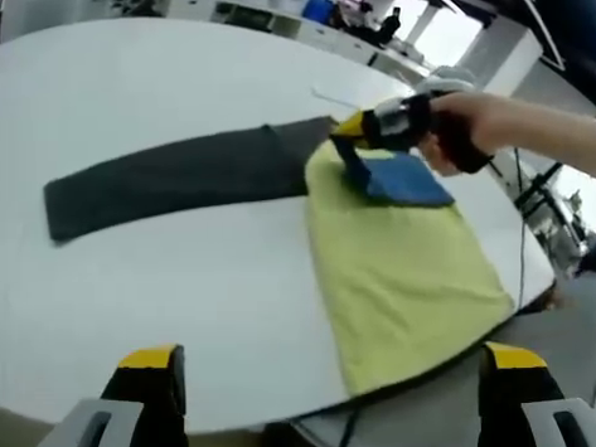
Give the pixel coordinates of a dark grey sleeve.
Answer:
(163, 176)

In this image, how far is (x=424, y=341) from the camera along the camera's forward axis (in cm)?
24.5

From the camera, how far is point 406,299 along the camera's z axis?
0.276m

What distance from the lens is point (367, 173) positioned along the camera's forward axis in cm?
35.6

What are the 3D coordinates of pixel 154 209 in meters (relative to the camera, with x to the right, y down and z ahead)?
(-0.143, -0.015, 0.238)

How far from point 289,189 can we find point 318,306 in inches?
5.85

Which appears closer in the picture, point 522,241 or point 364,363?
point 364,363

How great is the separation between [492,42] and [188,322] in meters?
5.096

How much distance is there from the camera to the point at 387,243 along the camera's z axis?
1.066 ft

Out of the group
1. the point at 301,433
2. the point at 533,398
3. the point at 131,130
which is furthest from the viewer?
the point at 131,130

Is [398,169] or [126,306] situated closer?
[126,306]

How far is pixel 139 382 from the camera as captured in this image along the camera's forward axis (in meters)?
0.067

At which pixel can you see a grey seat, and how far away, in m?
(459, 418), 0.201 m

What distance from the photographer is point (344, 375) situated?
0.199 metres

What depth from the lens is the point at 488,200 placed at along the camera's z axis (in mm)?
611

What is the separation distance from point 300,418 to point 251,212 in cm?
20.5

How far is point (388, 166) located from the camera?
46.0 centimetres

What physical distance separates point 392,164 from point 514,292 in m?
0.356

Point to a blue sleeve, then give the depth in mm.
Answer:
(406,179), 455 mm

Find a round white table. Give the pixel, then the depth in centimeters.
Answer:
(169,305), 18.9 centimeters

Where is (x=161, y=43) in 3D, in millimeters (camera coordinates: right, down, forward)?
(-383, -482, 528)
